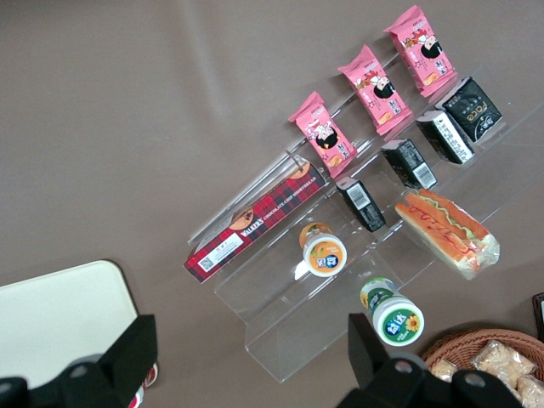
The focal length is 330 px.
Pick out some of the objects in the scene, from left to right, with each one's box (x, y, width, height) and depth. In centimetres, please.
- white tray: [0, 260, 138, 129], 61.2 cm
- red plaid cookie box: [184, 162, 142, 121], 47.5 cm
- clear acrylic display stand: [189, 67, 355, 315], 48.3 cm
- pink snack packet: [288, 92, 69, 86], 49.1 cm
- white orange-labeled jar: [299, 223, 48, 54], 42.5 cm
- small black box: [337, 177, 48, 55], 43.4 cm
- pink snack packet: [338, 45, 73, 90], 48.2 cm
- white orange-labeled jar: [360, 277, 64, 70], 37.4 cm
- small black box: [382, 139, 56, 50], 42.6 cm
- pink snack packet: [384, 5, 72, 92], 47.4 cm
- packaged hot dog: [395, 189, 105, 91], 35.2 cm
- small black box: [416, 110, 58, 54], 42.6 cm
- brown wicker basket: [422, 329, 122, 52], 59.8 cm
- small black box: [436, 77, 66, 65], 43.8 cm
- plastic-wrapped bread: [473, 340, 63, 48], 60.1 cm

